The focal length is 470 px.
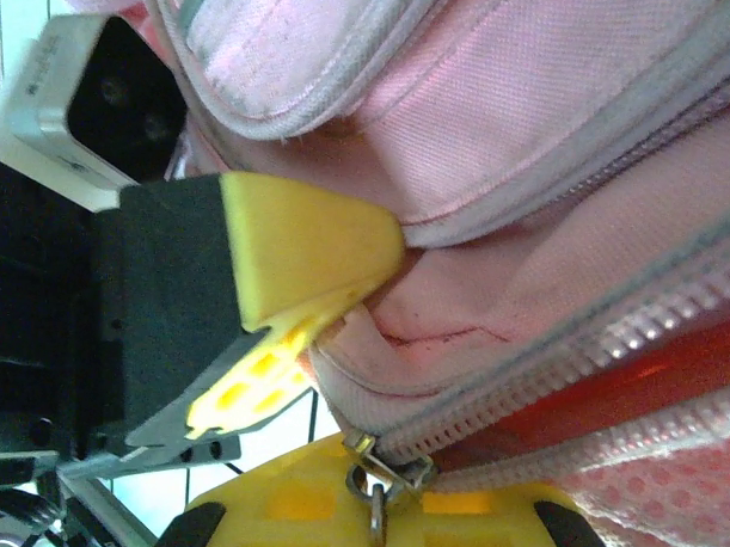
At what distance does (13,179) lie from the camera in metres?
0.11

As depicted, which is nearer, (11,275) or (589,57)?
(589,57)

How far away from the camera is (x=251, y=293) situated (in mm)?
91

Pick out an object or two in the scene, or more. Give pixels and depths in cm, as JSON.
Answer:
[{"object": "zipper", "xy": [375, 489], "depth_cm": 6.7}]

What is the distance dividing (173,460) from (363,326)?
0.221 ft

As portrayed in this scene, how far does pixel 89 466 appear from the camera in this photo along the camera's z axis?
0.329 ft

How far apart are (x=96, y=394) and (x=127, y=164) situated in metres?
0.08

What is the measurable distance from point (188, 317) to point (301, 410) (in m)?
0.15

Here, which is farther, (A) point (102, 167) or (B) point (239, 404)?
(A) point (102, 167)

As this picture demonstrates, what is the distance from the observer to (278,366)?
0.359 feet

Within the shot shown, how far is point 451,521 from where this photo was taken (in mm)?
58

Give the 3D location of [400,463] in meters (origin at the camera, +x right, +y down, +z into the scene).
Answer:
(0.006, 0.030, 0.075)

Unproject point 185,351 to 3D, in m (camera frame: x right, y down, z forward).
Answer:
(-0.035, 0.015, 0.092)

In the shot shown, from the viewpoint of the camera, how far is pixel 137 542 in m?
0.35

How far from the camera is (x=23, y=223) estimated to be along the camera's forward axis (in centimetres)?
10.4

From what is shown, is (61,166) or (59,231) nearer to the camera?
(59,231)

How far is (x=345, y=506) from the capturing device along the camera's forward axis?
63 millimetres

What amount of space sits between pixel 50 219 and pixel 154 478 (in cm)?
28.0
